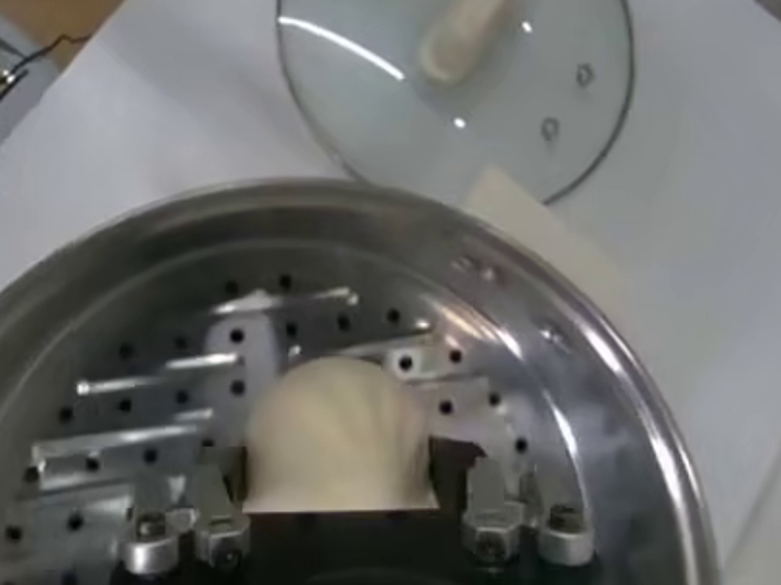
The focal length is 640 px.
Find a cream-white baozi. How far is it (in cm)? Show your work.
Location: (335, 430)
Edge pixels: (247, 436), (428, 432)
Size in pixels = √((428 - 247)² + (436 - 432)²) = 181 px
True size ≈ 6.6 cm
Depth = focal length · true size / size in pixels = 640 · 6.6 / 181 = 23.3 cm
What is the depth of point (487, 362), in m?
0.30
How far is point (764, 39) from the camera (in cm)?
54.1
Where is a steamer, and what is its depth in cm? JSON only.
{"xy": [608, 416], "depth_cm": 26.6}
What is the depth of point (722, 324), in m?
0.50
